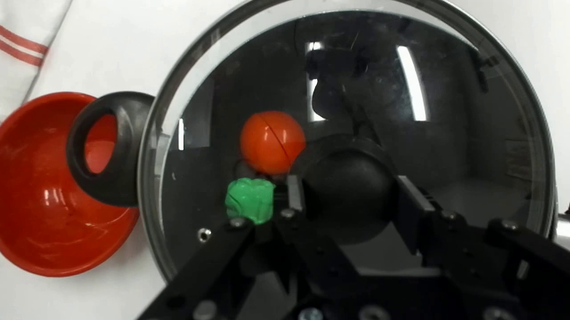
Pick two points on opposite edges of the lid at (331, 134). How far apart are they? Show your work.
Physical size ≈ 25.0 cm
Endpoints: (143, 142), (546, 127)
Size in pixels = √((546 − 143)² + (142 − 127)²) = 403 px
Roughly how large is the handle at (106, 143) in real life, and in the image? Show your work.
Physical size ≈ 7.7 cm
Endpoints: (98, 200), (114, 93)
Size in pixels = √((114 − 98)² + (200 − 93)²) = 108 px
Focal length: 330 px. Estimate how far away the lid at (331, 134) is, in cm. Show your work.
Distance from the camera = focal length × physical size ÷ size in pixels = 330 × 25.0 ÷ 403 = 20.5 cm
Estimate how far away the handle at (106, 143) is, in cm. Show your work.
Distance from the camera = focal length × physical size ÷ size in pixels = 330 × 7.7 ÷ 108 = 23.5 cm
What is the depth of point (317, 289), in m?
0.085
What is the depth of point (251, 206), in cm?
21.2
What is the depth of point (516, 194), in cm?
20.2
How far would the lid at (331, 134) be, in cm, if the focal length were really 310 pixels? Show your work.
Distance from the camera = focal length × physical size ÷ size in pixels = 310 × 25.0 ÷ 403 = 19.2 cm
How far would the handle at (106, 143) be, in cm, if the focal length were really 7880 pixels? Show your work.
Distance from the camera = focal length × physical size ÷ size in pixels = 7880 × 7.7 ÷ 108 = 561.8 cm
